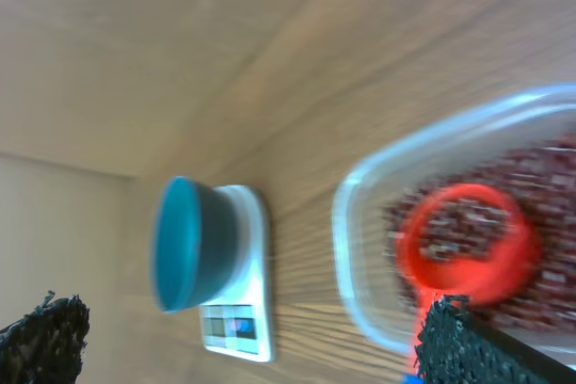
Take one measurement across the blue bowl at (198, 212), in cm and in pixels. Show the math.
Physical size ≈ 13.9 cm
Opposite edges: (195, 182), (195, 305)
Size in pixels = 305 - 182 = 123 px
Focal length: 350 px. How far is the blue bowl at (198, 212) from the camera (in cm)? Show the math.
Distance from the camera = focal length * physical size / size in pixels = 350 * 13.9 / 123 = 39.6 cm
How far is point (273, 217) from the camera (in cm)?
43.4
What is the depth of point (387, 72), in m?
0.315
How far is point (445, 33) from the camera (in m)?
0.272
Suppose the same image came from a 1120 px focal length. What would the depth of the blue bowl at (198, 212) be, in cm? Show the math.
Distance from the camera = focal length * physical size / size in pixels = 1120 * 13.9 / 123 = 126.6 cm
